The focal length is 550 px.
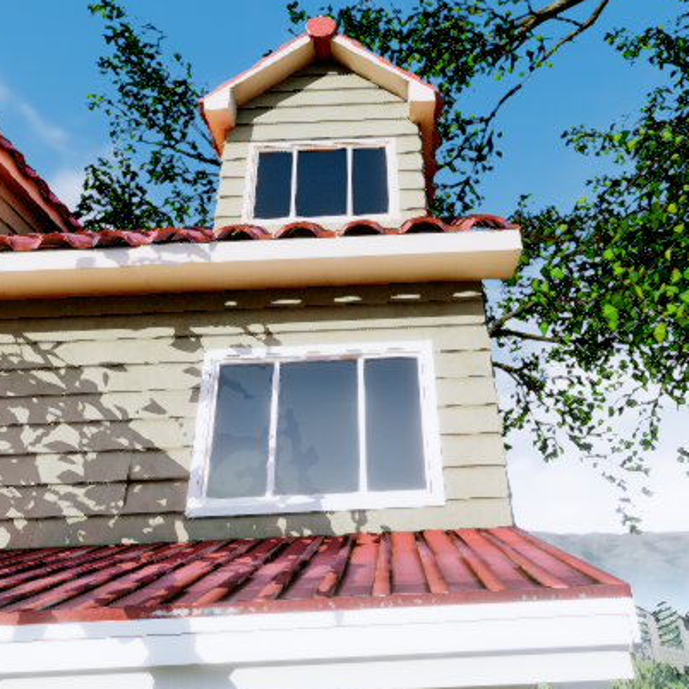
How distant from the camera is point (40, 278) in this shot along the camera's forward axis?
5.03 metres

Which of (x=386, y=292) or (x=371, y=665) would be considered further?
(x=386, y=292)

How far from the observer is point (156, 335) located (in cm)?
508

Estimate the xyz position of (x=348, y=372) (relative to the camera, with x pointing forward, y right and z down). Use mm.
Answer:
(4832, 56, 233)

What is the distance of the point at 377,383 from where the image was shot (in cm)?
477

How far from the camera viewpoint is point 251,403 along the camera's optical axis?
4799 mm

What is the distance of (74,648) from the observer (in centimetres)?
225

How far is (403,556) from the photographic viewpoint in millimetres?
3198

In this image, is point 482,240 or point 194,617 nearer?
point 194,617

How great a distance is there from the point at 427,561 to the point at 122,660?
143cm

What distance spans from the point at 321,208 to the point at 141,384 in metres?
2.39

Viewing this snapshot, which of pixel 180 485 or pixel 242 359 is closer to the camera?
pixel 180 485

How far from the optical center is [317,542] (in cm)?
384

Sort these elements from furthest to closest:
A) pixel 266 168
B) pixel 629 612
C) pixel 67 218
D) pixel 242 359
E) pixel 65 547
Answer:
pixel 67 218
pixel 266 168
pixel 242 359
pixel 65 547
pixel 629 612

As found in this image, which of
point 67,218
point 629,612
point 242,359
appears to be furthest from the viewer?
point 67,218

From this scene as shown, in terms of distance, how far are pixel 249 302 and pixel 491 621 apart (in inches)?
143

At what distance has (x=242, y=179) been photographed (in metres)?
5.75

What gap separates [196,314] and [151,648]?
3319 mm

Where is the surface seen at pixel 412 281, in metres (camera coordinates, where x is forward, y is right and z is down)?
(5.06, 0.65, -0.60)

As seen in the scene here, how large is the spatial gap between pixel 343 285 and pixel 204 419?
1692mm

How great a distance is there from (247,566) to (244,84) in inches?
199

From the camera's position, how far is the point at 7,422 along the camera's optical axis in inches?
192

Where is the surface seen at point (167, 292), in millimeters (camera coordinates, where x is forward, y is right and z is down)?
(5251, -1630, -505)
